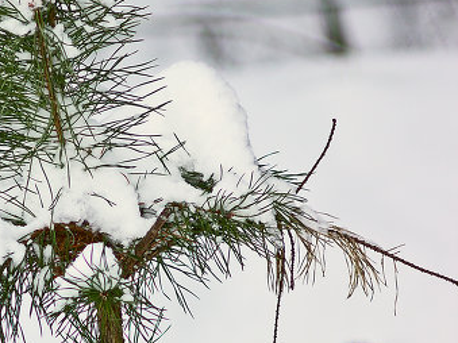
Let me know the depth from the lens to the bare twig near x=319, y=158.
~111.6 cm
